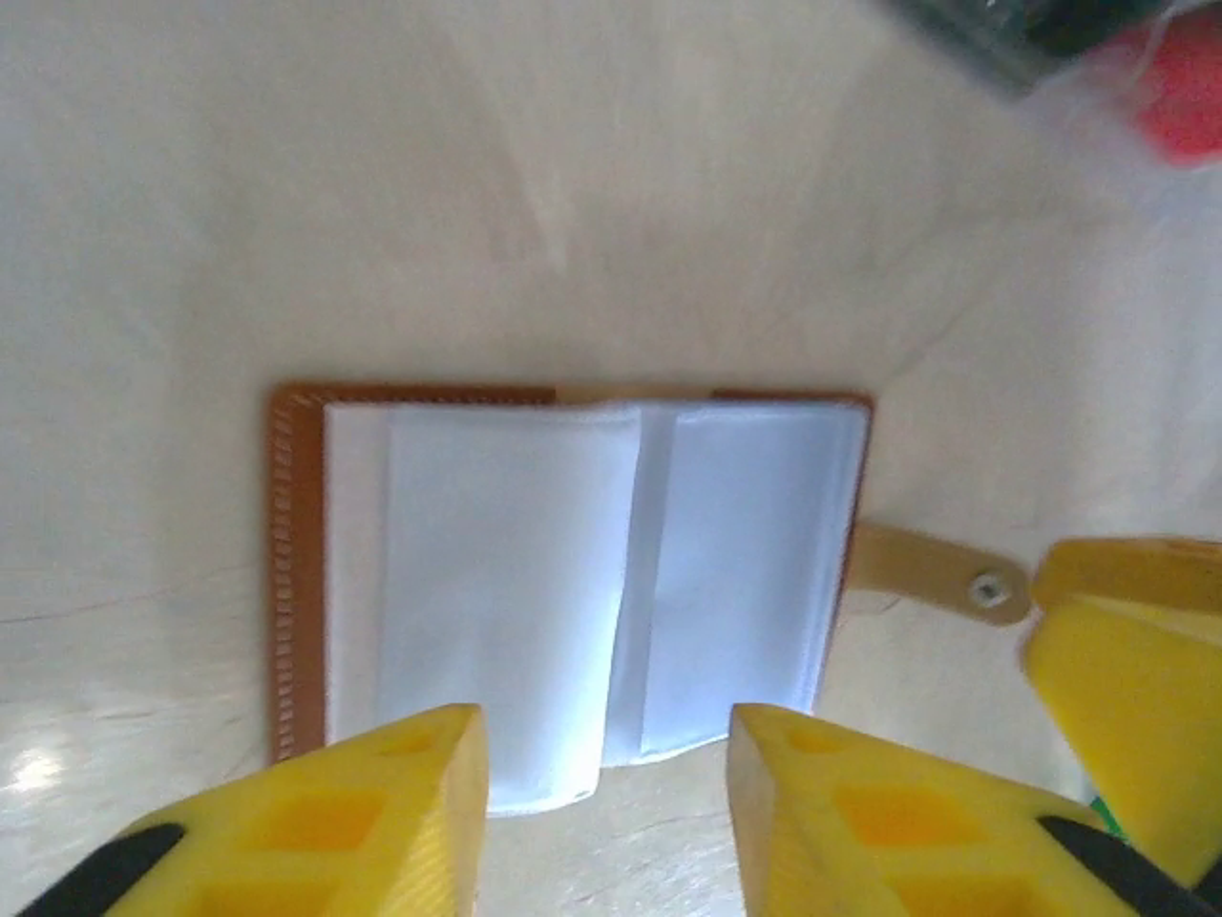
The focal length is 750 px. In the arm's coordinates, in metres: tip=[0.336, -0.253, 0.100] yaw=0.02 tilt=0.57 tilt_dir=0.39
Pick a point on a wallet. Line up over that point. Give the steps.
Wallet: pixel (604, 564)
Where the gripper would land: (420, 557)
Error right in the image ≈ 0.043 m
Error up in the image ≈ -0.010 m
Image right, in the arm's axes = (cos(yaw), sin(yaw)) = (cos(0.02), sin(0.02)) = (1.000, 0.020)
Image up, in the arm's axes = (-sin(yaw), cos(yaw)) = (-0.020, 1.000)
Move = error right × image right + error up × image up = 0.043 × (1.000, 0.020) + (-0.010) × (-0.020, 1.000) = (0.043, -0.009) m
New position = tip + move = (0.336, -0.253) + (0.043, -0.009) = (0.379, -0.262) m
Distance to move = √(0.043² + (-0.009)²) = 0.044 m
Lined up already (within 0.02 m)? 0.044 ≥ 0.02, so no
